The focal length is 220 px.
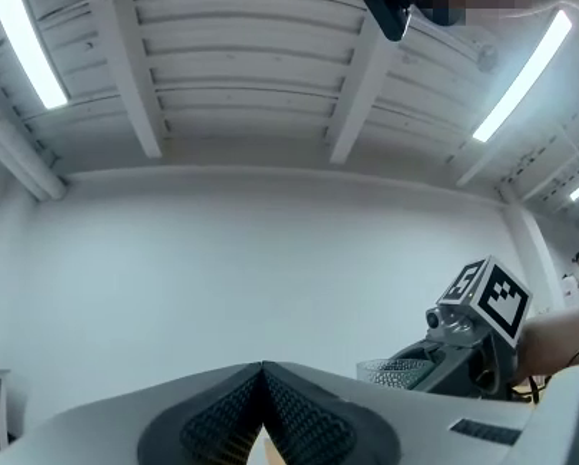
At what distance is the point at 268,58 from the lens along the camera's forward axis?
4.269ft

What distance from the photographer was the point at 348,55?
4.316 feet

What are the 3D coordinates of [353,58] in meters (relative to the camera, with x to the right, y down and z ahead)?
(0.479, -1.239, 1.317)

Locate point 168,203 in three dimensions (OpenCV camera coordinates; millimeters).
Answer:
(-1008, -261, 1640)

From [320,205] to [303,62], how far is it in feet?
3.651

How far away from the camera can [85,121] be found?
4.518 feet

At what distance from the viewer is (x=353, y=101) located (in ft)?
4.619

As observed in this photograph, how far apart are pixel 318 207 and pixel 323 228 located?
8.03 inches

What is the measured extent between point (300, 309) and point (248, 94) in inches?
65.23

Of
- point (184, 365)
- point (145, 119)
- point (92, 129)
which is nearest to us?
point (184, 365)

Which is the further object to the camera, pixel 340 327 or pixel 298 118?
pixel 298 118

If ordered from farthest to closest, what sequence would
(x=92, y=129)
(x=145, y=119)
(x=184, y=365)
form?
(x=92, y=129)
(x=145, y=119)
(x=184, y=365)

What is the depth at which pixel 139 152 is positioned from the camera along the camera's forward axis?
5.618ft

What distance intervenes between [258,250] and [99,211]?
148.9cm

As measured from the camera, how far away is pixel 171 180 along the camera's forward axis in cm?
174.0

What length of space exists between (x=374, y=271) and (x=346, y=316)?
1.428 feet

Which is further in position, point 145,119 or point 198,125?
point 198,125

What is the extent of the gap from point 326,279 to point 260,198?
836 millimetres

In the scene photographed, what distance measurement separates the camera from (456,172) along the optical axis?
2171mm

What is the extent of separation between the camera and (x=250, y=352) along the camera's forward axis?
1242 millimetres

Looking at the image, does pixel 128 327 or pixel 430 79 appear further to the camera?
pixel 430 79

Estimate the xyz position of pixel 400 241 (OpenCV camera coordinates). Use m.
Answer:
(0.975, 0.072, 1.819)

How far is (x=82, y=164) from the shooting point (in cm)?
160.2
